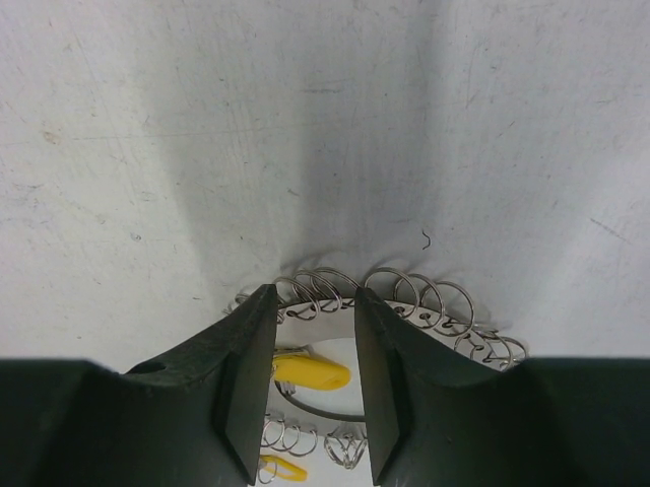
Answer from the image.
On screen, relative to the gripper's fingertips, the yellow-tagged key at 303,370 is lower.
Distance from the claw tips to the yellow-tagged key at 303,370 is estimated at 6.0 centimetres.
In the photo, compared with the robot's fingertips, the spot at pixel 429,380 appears lower.
